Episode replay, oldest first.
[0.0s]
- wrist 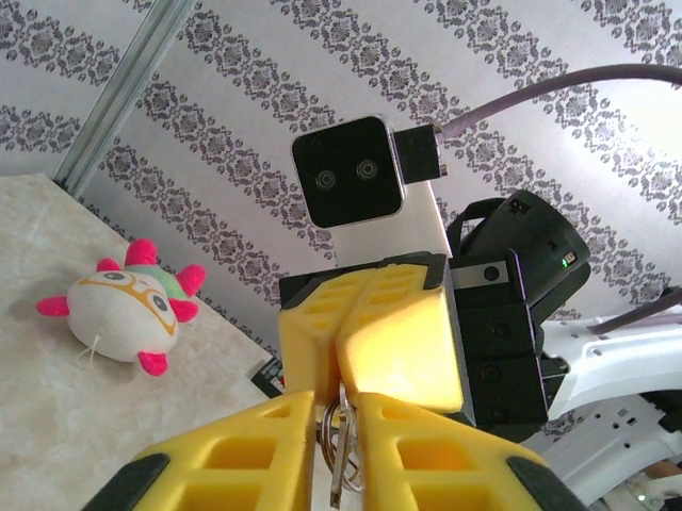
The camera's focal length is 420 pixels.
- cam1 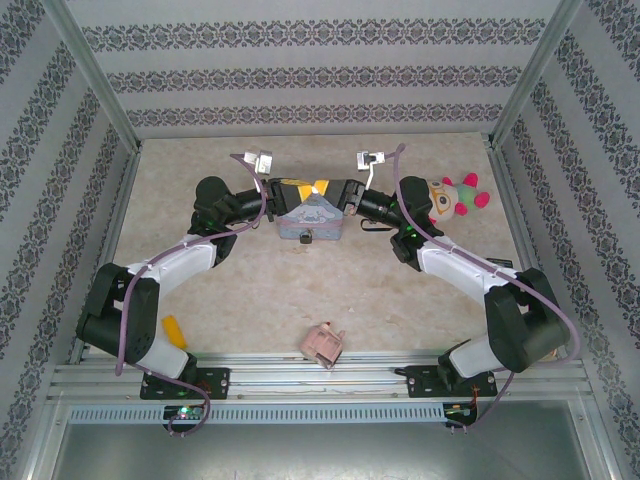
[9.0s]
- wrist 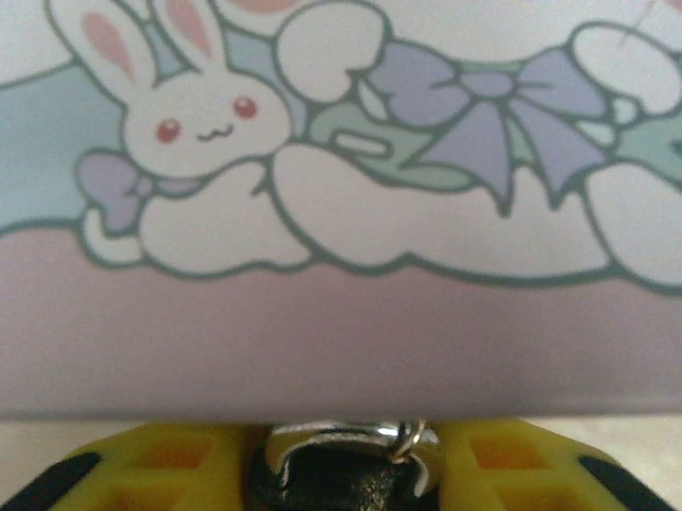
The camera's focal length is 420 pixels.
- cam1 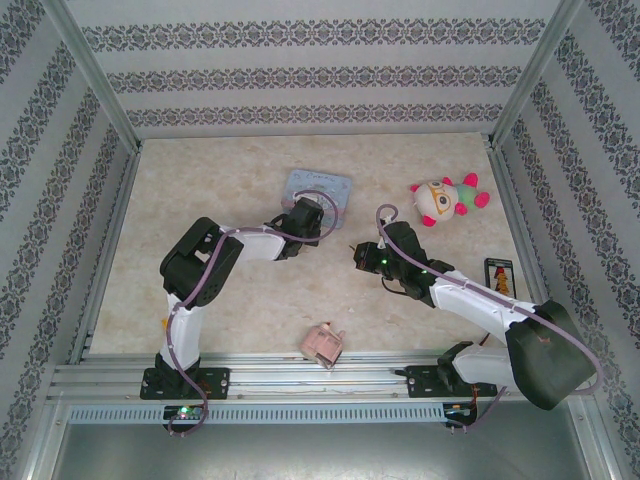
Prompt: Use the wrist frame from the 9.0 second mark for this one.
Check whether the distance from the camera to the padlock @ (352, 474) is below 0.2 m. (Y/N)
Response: Y

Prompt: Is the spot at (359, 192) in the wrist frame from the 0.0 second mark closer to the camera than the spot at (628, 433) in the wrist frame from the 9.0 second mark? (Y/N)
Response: N

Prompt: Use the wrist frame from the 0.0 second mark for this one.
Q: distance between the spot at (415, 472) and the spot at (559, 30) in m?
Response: 0.746

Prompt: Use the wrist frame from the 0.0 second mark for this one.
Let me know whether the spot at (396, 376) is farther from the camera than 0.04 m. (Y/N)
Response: Y

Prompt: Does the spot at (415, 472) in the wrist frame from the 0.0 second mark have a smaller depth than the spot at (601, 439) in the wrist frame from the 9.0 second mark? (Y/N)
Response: Y

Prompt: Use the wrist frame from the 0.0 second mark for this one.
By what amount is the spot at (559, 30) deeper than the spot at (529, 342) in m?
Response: 0.457

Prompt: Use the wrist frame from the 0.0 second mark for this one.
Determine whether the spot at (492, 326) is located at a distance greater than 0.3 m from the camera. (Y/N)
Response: N

